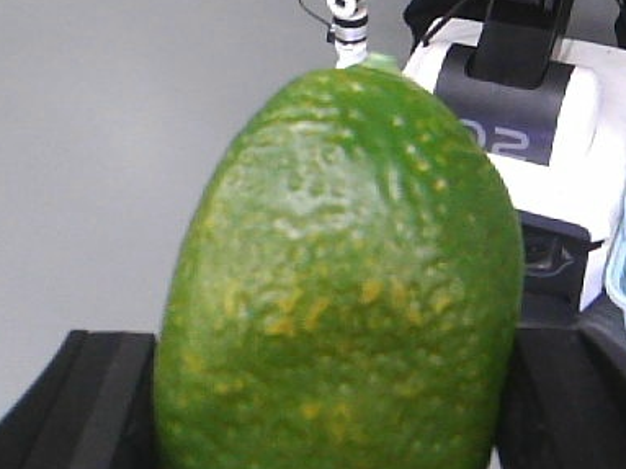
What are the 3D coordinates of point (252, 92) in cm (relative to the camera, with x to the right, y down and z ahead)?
(-14.9, -34.6, 195.6)

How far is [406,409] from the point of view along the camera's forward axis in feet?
0.35

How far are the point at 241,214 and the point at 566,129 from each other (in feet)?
4.00

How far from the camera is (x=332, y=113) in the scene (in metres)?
0.12

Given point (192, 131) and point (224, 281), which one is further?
point (192, 131)

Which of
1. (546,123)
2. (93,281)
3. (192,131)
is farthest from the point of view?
(192,131)

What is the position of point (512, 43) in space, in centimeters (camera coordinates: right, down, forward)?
(32.3, -31.1, 129.7)

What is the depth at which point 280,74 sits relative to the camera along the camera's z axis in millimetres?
1985

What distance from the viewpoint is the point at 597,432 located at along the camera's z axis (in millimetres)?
98

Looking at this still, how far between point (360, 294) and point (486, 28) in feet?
4.26

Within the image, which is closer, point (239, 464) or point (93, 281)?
point (239, 464)

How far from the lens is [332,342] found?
10.3 cm

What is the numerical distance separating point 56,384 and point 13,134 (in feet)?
6.60

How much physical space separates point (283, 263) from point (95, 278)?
1.62 metres

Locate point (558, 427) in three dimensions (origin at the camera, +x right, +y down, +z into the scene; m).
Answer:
(0.029, 0.023, 0.098)

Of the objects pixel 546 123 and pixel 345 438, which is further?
pixel 546 123

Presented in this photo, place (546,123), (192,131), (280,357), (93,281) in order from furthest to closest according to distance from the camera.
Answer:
(192,131) → (93,281) → (546,123) → (280,357)

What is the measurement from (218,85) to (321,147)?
192.8cm

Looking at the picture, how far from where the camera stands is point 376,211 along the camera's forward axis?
10.6 centimetres

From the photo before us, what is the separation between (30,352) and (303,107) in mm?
1577

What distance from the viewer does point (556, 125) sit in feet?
4.10

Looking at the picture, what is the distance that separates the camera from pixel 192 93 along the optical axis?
6.505 feet

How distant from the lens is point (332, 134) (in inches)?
4.42
